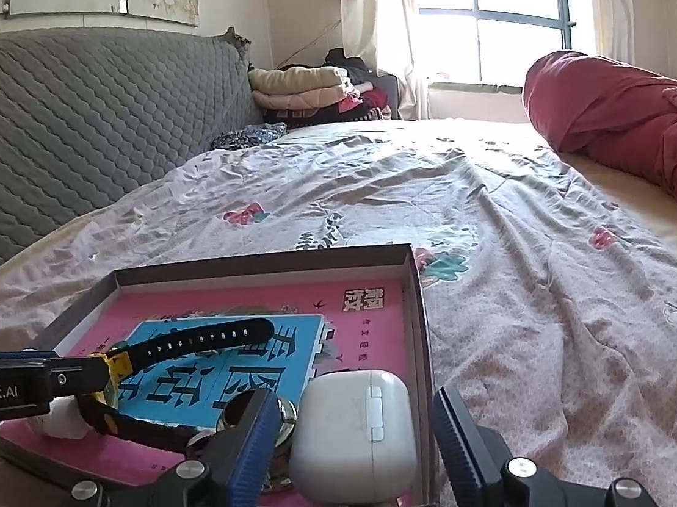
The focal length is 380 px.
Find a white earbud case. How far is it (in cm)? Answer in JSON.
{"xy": [356, 437], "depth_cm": 12.1}
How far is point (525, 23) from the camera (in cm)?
252.2
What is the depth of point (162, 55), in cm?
100.3
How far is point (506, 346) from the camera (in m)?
0.23
